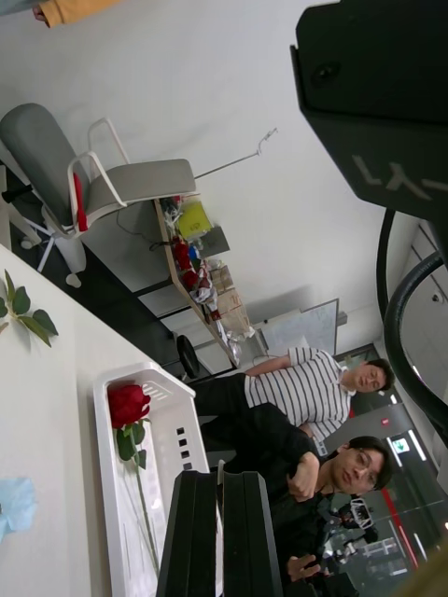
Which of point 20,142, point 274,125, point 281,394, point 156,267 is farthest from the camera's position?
point 156,267

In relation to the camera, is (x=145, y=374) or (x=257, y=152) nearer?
(x=145, y=374)

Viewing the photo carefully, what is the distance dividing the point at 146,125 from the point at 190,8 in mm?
593

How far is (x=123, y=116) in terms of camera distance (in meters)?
1.95

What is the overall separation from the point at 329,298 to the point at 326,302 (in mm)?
138

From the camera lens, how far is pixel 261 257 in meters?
3.29

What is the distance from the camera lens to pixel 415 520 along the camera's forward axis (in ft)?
15.43

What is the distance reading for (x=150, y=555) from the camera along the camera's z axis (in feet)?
2.05

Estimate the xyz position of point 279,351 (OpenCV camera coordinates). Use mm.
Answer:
(713, 652, 4543)

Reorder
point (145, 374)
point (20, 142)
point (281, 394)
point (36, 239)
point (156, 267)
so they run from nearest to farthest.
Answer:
point (145, 374) < point (20, 142) < point (281, 394) < point (36, 239) < point (156, 267)

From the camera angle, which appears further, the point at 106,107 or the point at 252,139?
the point at 252,139

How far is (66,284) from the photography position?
2257 millimetres

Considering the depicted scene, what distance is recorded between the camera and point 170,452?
784mm

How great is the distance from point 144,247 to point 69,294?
0.80m

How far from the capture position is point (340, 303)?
4.44 meters

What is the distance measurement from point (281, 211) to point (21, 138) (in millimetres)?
1968

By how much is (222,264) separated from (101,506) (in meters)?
2.63

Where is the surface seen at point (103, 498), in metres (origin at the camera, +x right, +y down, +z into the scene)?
(-0.174, 0.294, 0.532)

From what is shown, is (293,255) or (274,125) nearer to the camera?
(274,125)

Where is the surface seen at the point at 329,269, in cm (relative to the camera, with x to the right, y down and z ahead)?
(109.4, -30.3, 374.3)

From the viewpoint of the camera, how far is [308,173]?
2.62m

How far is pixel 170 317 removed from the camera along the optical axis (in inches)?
153.79

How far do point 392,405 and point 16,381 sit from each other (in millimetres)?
5951
